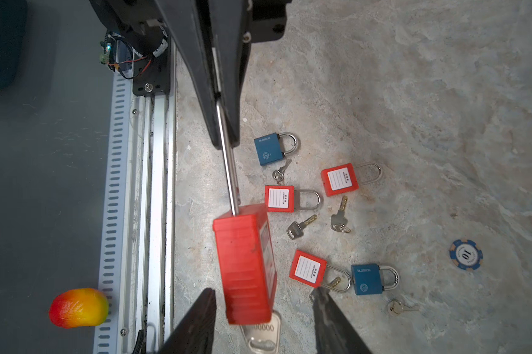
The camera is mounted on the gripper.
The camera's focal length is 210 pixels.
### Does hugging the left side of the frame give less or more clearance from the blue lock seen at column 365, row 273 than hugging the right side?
more

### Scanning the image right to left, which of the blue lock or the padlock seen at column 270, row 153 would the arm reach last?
the padlock

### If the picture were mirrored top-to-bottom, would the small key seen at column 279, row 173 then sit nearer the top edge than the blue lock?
no

